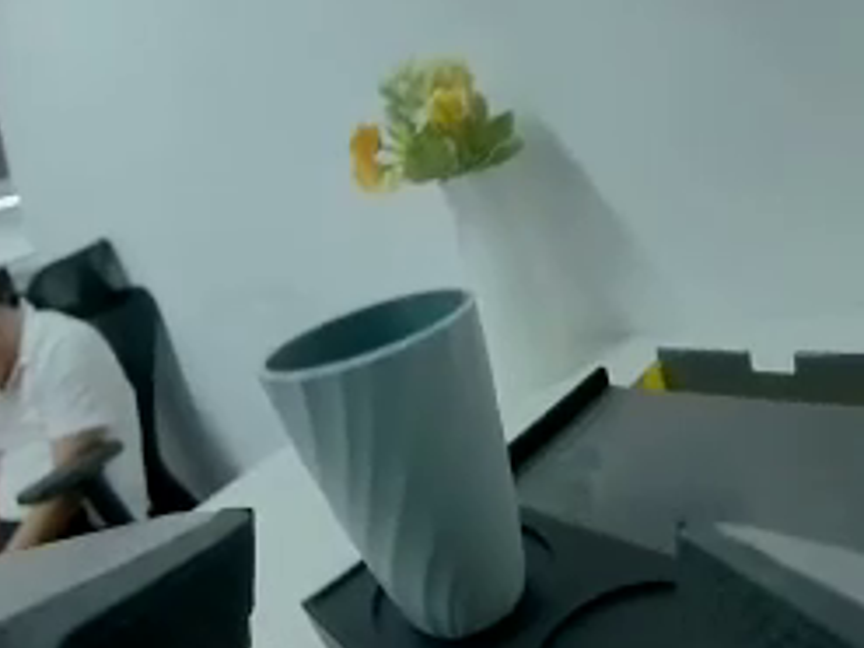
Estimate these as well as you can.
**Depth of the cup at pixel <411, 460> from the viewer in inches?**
6.1

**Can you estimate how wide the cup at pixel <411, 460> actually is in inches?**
2.4

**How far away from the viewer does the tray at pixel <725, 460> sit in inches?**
9.7

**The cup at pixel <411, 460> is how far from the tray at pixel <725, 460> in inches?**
7.2

